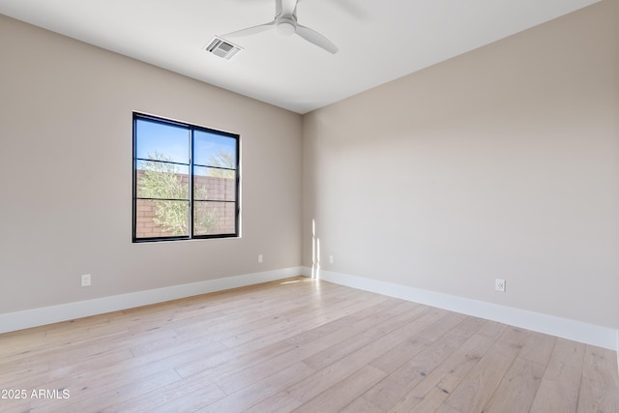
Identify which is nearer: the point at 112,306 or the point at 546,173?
the point at 546,173

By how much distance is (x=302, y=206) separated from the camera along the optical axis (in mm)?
4996

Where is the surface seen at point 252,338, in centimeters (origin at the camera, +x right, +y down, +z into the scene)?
(-49, 115, 246)

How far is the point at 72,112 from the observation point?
9.41 feet

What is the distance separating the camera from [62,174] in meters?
2.82

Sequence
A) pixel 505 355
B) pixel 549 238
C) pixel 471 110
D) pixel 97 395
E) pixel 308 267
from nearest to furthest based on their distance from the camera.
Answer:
pixel 97 395 → pixel 505 355 → pixel 549 238 → pixel 471 110 → pixel 308 267

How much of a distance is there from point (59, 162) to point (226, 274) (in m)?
2.27

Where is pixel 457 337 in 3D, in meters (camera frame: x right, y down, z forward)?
(1.32, 1.16, 2.50)

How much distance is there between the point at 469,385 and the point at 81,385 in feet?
8.06

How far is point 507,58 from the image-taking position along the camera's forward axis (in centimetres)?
280

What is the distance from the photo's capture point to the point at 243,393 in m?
1.71

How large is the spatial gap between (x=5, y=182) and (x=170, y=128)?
1.65m

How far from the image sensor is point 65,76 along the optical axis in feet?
9.30

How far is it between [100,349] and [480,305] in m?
3.52

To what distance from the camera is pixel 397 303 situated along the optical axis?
11.2 ft

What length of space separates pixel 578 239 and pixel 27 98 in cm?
514

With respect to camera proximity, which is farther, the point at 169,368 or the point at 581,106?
the point at 581,106

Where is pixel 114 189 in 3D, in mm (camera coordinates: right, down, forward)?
(-2155, -193, 3117)

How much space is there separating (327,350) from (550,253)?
2191 mm

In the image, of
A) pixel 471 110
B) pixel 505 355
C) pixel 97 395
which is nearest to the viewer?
pixel 97 395

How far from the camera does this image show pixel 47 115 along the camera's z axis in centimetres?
274

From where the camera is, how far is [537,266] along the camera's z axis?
2.62 m
